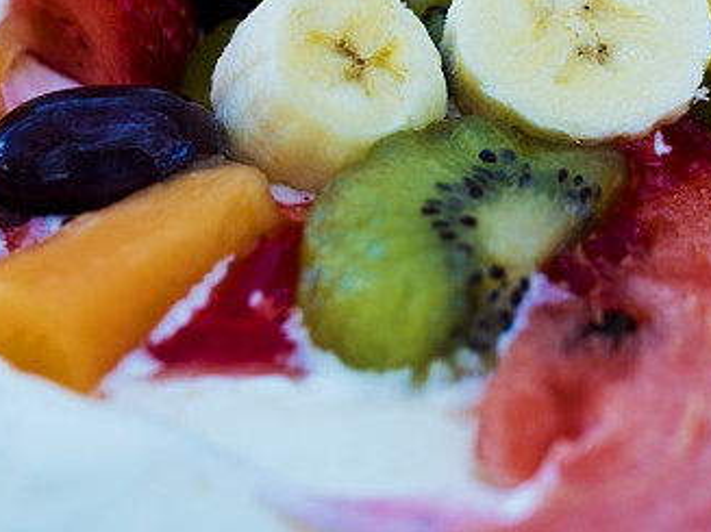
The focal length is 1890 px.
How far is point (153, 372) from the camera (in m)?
0.189
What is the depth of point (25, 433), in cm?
17.5
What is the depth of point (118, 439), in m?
0.174
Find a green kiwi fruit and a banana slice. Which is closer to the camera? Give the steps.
Green kiwi fruit: pixel (442, 239), depth ≈ 19.0 cm
Banana slice: pixel (579, 33), depth ≈ 21.5 cm
Comparison: 19.0 < 21.5
Answer: green kiwi fruit
